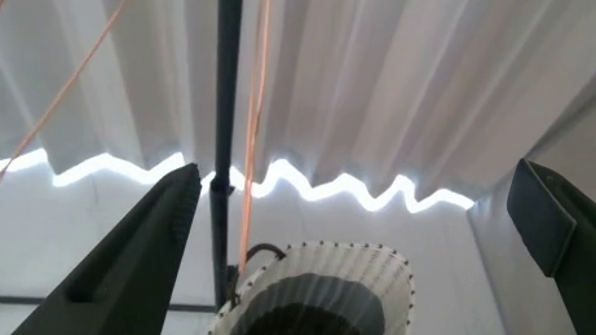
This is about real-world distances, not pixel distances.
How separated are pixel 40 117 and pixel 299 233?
2.650 feet

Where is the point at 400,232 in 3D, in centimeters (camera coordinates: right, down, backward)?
(35.7, 22.3, -142.6)

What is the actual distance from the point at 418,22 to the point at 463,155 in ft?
1.831

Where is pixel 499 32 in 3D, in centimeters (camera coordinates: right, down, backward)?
(49.1, -32.8, -99.0)

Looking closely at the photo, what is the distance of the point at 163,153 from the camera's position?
1.320 m

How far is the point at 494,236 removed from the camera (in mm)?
1404

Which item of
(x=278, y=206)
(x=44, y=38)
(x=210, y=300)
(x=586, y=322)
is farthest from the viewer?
(x=278, y=206)

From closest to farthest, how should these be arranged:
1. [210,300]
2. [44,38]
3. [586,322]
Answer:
[586,322]
[44,38]
[210,300]

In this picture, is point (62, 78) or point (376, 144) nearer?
point (62, 78)

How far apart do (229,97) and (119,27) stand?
0.668m

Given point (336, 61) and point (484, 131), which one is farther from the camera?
point (484, 131)

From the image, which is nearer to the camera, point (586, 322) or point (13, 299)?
point (586, 322)

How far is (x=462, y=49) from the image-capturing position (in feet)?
3.344

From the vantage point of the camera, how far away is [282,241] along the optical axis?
1.324 metres

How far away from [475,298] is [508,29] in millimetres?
843

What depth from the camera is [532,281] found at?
122.1cm

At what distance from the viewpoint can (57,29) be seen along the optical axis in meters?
0.991

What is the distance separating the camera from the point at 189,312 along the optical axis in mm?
1163

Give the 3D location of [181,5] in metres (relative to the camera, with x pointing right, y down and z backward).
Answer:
(-0.249, -0.350, -0.930)

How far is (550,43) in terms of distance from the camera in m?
1.021

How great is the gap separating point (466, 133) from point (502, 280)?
20.10 inches

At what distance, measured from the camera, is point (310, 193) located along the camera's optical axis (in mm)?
1432

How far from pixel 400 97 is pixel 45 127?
0.990 metres
